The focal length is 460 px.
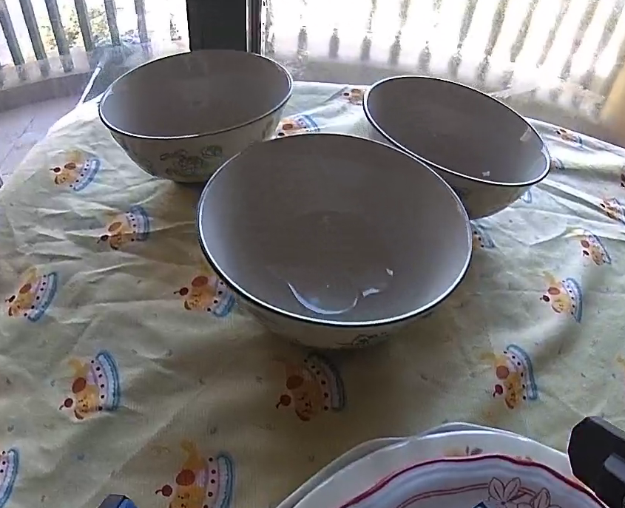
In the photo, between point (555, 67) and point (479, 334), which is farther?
point (555, 67)

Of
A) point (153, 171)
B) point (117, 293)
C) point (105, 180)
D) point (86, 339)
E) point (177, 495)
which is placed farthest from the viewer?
point (105, 180)

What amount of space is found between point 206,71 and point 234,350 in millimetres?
214

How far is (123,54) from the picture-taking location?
1.87 meters

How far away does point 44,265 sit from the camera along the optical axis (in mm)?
260

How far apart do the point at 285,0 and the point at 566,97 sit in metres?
1.42

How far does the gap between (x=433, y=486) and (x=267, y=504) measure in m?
0.08

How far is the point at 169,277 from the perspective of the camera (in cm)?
26.1

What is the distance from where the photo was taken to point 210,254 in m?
0.18

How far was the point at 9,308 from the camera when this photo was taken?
23.7cm

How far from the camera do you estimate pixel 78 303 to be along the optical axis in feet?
0.80

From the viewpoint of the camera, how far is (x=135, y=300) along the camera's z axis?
0.25 meters

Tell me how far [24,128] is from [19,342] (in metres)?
1.92

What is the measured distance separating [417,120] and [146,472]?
0.928ft

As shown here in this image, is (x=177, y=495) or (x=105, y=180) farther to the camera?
(x=105, y=180)

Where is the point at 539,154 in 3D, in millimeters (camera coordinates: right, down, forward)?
(151, -76, 278)

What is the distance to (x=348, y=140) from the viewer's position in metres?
0.25

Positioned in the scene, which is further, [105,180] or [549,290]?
[105,180]

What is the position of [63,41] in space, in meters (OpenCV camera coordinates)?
(-1.133, -1.110, 1.788)

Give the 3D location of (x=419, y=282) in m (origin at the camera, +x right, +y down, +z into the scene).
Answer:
(0.052, 0.012, 0.219)

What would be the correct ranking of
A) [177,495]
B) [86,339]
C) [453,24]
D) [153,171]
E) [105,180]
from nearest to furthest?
[177,495]
[86,339]
[153,171]
[105,180]
[453,24]

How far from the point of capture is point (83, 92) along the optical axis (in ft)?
5.80

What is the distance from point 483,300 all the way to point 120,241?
232mm
